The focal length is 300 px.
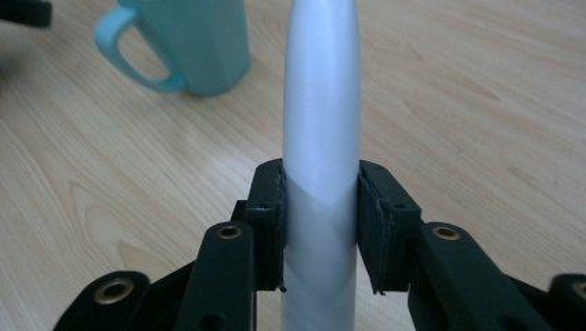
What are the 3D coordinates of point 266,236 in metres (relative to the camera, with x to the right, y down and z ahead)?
(-0.007, 0.018, 0.075)

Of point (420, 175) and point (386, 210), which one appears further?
point (420, 175)

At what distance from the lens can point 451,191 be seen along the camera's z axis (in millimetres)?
213

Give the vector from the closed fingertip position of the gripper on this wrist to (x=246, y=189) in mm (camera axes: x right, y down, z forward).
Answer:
(-43, 12, 111)

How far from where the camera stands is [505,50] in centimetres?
26.8

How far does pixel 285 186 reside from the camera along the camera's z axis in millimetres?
95

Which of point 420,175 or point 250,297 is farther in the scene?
point 420,175

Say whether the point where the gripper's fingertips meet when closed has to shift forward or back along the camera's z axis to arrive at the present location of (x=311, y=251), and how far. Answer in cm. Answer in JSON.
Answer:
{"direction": "back", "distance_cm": 2.1}

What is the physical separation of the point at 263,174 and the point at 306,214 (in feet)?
0.06

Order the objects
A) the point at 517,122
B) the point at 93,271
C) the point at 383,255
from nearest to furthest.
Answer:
1. the point at 383,255
2. the point at 93,271
3. the point at 517,122

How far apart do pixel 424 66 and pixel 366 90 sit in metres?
0.06

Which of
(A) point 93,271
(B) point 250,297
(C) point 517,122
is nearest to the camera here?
(B) point 250,297

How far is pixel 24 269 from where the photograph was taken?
20.8 centimetres

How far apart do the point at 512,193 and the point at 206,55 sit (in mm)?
243

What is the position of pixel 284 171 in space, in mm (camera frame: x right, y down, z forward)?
(-3, 2, 99)

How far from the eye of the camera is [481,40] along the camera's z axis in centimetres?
27.5

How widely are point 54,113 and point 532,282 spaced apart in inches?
15.43

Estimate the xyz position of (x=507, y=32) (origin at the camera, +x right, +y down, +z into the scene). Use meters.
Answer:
(0.201, -0.124, 0.277)

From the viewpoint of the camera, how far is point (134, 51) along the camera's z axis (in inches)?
11.77

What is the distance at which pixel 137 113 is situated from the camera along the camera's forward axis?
263 millimetres

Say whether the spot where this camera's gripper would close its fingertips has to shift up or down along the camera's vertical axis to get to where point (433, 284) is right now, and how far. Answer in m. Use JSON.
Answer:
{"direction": "down", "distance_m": 0.018}

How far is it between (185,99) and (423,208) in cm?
21.4

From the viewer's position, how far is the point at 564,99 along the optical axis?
240mm

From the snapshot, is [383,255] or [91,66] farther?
[91,66]

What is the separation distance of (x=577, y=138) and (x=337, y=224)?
0.24m

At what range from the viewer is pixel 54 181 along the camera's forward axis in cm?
23.8

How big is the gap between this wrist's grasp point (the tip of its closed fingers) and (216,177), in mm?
136
